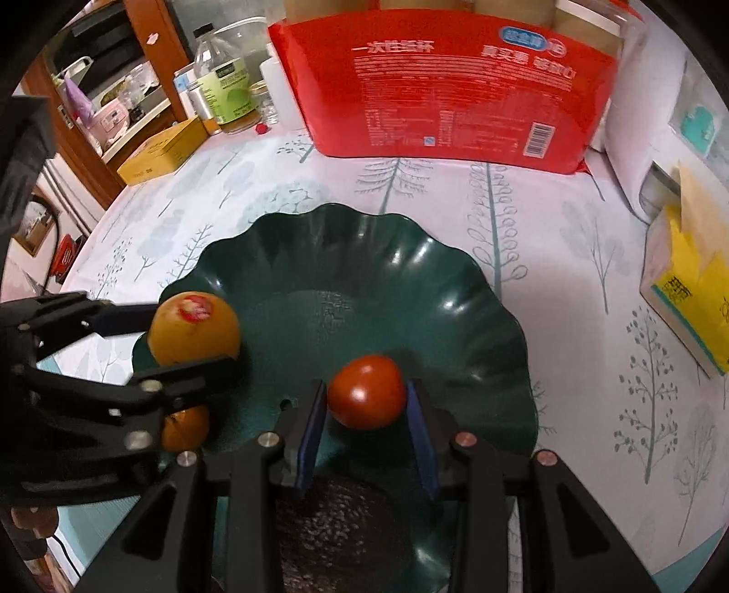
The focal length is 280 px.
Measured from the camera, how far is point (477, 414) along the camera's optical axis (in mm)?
117

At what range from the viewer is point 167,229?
0.243 metres

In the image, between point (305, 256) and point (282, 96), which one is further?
point (282, 96)

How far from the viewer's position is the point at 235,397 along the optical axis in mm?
146

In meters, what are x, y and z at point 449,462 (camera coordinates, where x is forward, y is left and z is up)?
(0.072, -0.025, -0.044)

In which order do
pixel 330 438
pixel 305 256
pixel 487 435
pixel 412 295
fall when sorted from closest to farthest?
pixel 487 435, pixel 330 438, pixel 412 295, pixel 305 256

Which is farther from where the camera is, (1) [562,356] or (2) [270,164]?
(2) [270,164]

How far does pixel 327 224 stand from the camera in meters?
0.170

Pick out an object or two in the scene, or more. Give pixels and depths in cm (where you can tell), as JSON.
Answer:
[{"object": "yellow tissue pack", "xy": [683, 292]}, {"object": "dark avocado", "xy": [337, 524], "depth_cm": 7.0}, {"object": "red tomato", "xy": [367, 397], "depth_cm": 11.1}, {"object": "dark green scalloped plate", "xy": [346, 255], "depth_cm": 16.9}, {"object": "tangerine", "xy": [187, 426], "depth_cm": 11.6}]

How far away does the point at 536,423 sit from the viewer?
9.9cm

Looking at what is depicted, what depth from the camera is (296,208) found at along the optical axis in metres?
0.217

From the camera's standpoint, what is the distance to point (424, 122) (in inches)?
7.32

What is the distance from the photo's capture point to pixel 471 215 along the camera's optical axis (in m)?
0.189

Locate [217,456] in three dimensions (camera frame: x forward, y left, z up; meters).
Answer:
(0.070, 0.047, -0.045)

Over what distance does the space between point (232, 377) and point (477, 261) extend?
0.160 m

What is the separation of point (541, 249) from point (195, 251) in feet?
0.941

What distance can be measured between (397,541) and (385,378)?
67mm

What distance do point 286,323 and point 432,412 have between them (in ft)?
0.338
